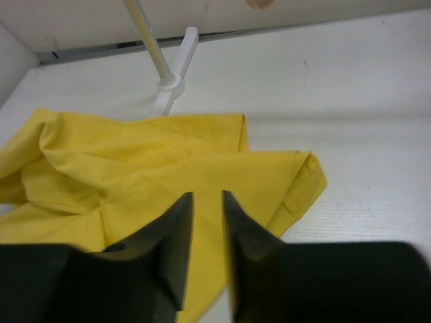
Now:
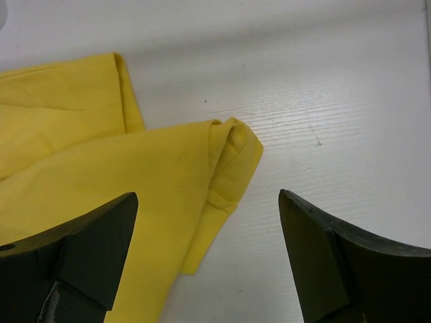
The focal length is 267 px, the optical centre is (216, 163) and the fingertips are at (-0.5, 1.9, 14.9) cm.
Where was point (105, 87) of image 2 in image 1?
[232, 130]
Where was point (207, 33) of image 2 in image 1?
[299, 112]
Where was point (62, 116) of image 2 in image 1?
[201, 142]
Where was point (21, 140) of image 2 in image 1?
[175, 150]
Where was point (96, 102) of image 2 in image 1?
[225, 138]
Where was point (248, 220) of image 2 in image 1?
[308, 228]
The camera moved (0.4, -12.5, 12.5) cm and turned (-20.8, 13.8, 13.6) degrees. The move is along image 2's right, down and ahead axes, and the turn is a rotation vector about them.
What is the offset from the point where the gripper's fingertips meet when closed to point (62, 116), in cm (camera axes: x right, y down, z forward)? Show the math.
Same point in image 1: (201, 142)
Lens distortion: small
With the camera's turn undone = (201, 142) rotated by (20.8, -13.8, -13.6) degrees = (111, 47)
Shift in y = 47 − 116 = -69 px
Pixels from centre = 47 − 163 = -116 px
Depth = (focal length × move down − pixels from centre × move ahead) ÷ shift = (267 × (-12.5) − (-116) × 12.5) ÷ (-69) = (-3337.5 − (-1450)) ÷ (-69) = -1887.5 ÷ (-69) = 27.4 cm
Right of the camera ≈ -16.0 cm
Down from the camera ≈ -4.9 cm
Offset = (right, down, depth) − fingertips = (-16.0, -4.9, 27.4) − (-0.5, 1.9, 14.9) = (-15.5, -6.8, 12.5) cm
Between the fingers? no
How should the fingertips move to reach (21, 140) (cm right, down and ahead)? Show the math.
Same point in image 1: (175, 150)
Lens distortion: small
With the camera's turn undone = (175, 150) rotated by (20.8, -13.8, -13.6) degrees = (83, 63)
Shift in y = 63 − 140 = -77 px
Pixels from centre = 63 − 163 = -100 px
Depth = (focal length × move down − pixels from centre × move ahead) ÷ shift = (267 × (-12.5) − (-100) × 12.5) ÷ (-77) = (-3337.5 − (-1250)) ÷ (-77) = -2087.5 ÷ (-77) = 27.1 cm
Right of the camera ≈ -20.1 cm
Down from the camera ≈ -2.4 cm
Offset = (right, down, depth) − fingertips = (-20.1, -2.4, 27.1) − (-0.5, 1.9, 14.9) = (-19.6, -4.3, 12.2) cm
Between the fingers? no
